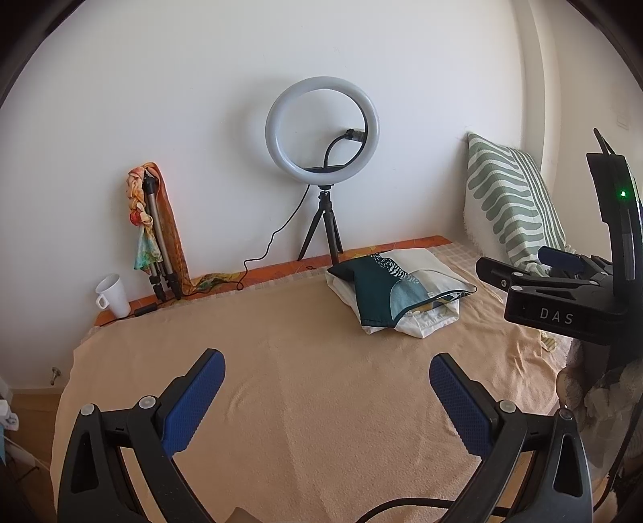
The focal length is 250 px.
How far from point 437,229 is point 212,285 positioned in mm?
770

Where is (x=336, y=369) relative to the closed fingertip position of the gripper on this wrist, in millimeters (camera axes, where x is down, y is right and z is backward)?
(106, 19, -231)

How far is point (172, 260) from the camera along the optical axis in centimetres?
49.7

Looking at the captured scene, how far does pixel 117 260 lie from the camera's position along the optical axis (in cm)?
46.8

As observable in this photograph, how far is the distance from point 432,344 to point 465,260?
39.9 cm

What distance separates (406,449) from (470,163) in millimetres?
854

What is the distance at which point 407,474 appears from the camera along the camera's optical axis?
21.2 centimetres

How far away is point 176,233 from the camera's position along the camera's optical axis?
0.477m

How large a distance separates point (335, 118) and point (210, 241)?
1.405 feet

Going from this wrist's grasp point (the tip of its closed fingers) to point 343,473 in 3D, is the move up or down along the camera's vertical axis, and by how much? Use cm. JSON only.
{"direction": "down", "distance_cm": 19.3}

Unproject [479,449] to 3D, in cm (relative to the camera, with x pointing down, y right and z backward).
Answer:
(5.6, 5.1, -5.4)

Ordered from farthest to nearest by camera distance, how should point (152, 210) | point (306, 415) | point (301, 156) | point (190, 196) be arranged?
point (301, 156) → point (190, 196) → point (152, 210) → point (306, 415)

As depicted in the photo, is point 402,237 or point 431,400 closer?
point 431,400

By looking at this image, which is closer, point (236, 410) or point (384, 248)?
point (236, 410)

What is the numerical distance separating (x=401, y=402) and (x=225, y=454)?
0.247 m

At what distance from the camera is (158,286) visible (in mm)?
501

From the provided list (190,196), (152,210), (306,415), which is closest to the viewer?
(306,415)

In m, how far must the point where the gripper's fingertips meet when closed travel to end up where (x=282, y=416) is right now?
0.228

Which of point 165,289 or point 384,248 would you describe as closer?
point 165,289

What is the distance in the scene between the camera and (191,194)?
0.482 metres

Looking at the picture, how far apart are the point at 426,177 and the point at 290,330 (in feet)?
2.058

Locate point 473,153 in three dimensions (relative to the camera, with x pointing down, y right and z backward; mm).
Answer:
(-431, 516, -660)

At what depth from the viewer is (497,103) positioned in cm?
62.7

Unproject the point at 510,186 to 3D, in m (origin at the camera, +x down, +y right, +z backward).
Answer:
(-0.313, 0.640, -0.625)

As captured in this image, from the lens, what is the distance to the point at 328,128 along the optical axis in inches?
20.38

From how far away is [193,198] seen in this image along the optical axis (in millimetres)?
488

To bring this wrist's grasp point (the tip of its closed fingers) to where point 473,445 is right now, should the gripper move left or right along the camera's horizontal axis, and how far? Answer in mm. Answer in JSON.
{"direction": "right", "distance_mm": 51}
